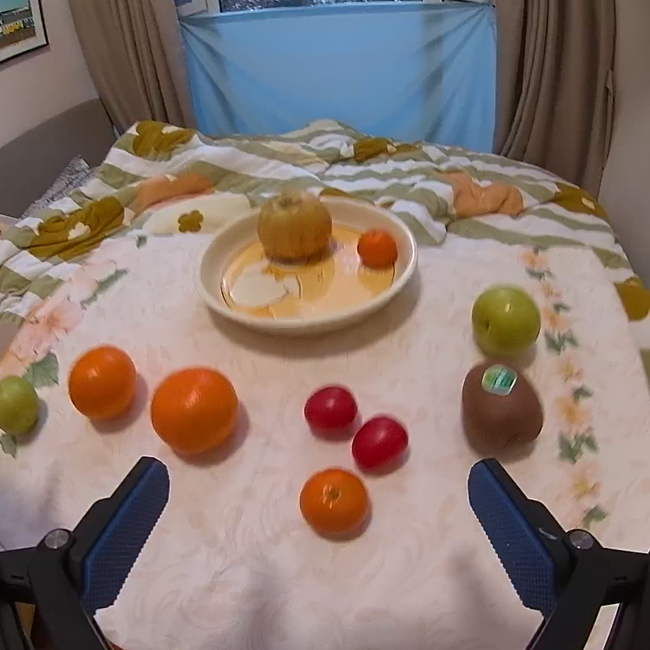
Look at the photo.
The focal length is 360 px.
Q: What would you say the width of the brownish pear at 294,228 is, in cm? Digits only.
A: 7.1
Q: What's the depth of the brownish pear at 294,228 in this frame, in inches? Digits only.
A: 12.1
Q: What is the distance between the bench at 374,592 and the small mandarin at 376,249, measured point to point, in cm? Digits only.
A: 26.9
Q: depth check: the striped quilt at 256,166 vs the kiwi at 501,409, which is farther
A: striped quilt
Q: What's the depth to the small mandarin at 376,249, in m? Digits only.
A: 0.308
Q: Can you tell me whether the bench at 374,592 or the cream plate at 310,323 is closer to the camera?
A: bench
